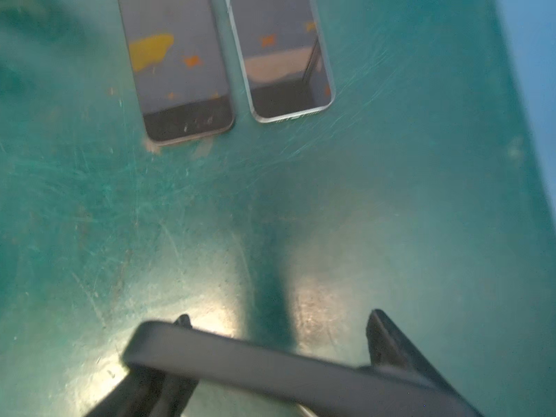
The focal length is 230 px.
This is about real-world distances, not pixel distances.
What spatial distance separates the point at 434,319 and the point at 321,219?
0.126 metres

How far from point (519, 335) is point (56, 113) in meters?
0.425

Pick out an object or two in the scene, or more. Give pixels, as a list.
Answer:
- dark phone (265, 364)

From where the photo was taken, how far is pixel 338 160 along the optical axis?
20.1cm

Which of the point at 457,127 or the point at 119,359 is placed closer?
the point at 119,359

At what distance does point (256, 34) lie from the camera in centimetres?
18.8

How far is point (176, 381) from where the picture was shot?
0.087m

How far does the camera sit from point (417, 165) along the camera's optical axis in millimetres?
208

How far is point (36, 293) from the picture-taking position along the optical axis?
177mm

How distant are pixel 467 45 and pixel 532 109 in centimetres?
8.7

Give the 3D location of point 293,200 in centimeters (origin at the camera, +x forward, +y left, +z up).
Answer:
(19.6, -1.3, 0.7)

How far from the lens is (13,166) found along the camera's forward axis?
17.6 cm

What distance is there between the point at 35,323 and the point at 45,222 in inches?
2.73

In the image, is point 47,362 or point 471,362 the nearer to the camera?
point 47,362

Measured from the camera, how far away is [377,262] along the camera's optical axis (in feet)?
0.667

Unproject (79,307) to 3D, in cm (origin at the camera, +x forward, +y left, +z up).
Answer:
(18.0, 15.0, -6.9)

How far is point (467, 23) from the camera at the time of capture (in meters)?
0.215
